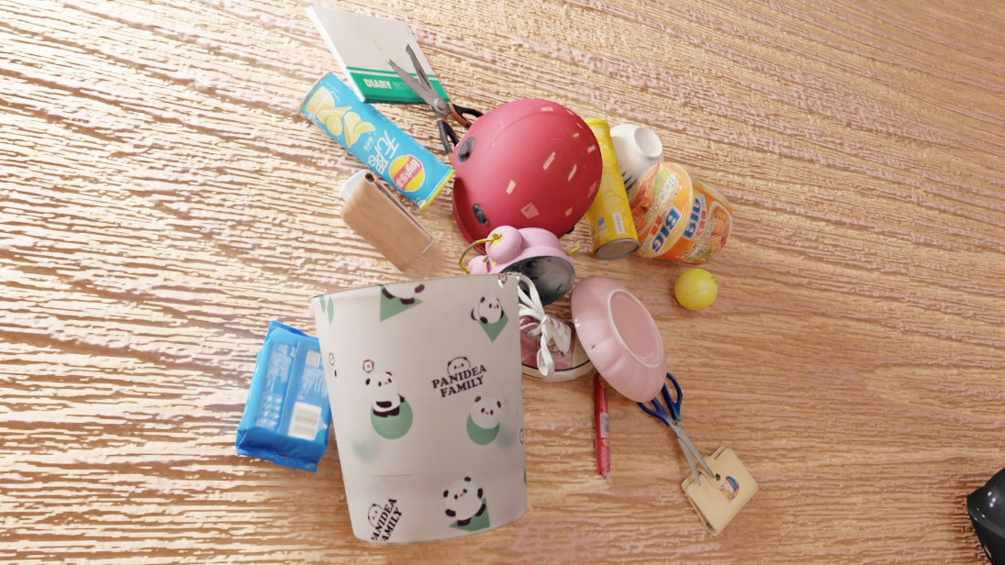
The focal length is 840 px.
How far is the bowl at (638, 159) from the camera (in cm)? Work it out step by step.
Opposite edges: (613, 126), (629, 188)
Physical span across the view ≈ 10.4 cm
Span in the image = sqrt((629 - 613)^2 + (188 - 126)^2) = 64 px
Distance = focal length * physical span / span in the image = 840 * 10.4 / 64 = 136.5 cm
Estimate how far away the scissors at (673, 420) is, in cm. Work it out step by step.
Opposite edges: (655, 396), (716, 476)
Physical span across the view ≈ 14.2 cm
Span in the image = sqrt((716 - 655)^2 + (476 - 396)^2) = 101 px
Distance = focal length * physical span / span in the image = 840 * 14.2 / 101 = 118.1 cm
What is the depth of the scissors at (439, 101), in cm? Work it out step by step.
Opposite edges: (392, 60), (465, 128)
Physical span across the view ≈ 14.2 cm
Span in the image = sqrt((465 - 392)^2 + (128 - 60)^2) = 100 px
Distance = focal length * physical span / span in the image = 840 * 14.2 / 100 = 119.3 cm
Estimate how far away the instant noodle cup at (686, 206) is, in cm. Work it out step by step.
Opposite edges: (631, 211), (732, 212)
Physical span across the view ≈ 15.6 cm
Span in the image = sqrt((732 - 631)^2 + (212 - 211)^2) = 101 px
Distance = focal length * physical span / span in the image = 840 * 15.6 / 101 = 129.7 cm
